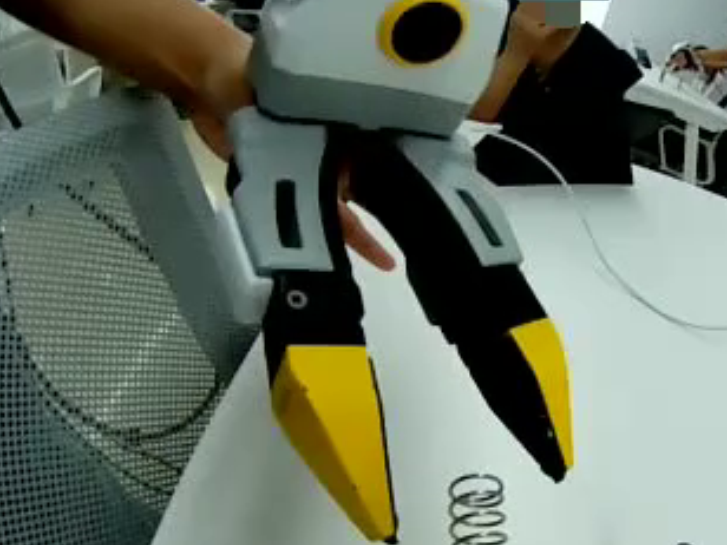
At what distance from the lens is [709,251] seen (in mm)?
458

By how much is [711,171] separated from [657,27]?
2.414 meters

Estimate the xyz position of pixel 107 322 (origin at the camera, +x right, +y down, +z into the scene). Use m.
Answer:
(-0.138, 0.019, 0.241)

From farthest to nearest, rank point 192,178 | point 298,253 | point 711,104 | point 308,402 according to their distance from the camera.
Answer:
point 711,104
point 192,178
point 298,253
point 308,402

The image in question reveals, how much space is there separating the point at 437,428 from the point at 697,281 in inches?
12.74

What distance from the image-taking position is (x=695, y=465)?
222 mm

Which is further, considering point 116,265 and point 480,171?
point 480,171

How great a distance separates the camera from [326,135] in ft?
0.527

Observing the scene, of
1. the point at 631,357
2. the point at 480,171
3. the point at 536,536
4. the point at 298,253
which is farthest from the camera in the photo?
the point at 480,171

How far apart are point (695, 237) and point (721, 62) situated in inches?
86.99

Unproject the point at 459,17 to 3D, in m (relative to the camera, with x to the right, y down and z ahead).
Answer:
(0.024, -0.079, 0.137)

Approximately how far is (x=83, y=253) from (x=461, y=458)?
219 millimetres

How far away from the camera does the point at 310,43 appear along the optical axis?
0.136 metres

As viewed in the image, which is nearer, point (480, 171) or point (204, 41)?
point (204, 41)

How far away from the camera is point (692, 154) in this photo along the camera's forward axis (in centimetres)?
175.2

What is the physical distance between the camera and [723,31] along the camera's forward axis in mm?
3216

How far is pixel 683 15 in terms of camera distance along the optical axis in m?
3.304

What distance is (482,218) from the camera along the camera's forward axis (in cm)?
16.8

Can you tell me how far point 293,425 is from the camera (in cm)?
11.1

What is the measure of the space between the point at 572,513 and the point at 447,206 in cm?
15.8

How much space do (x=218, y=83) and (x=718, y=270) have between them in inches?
19.21

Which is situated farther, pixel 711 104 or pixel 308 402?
pixel 711 104

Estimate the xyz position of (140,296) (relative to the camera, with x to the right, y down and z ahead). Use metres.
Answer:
(-0.126, 0.008, 0.261)
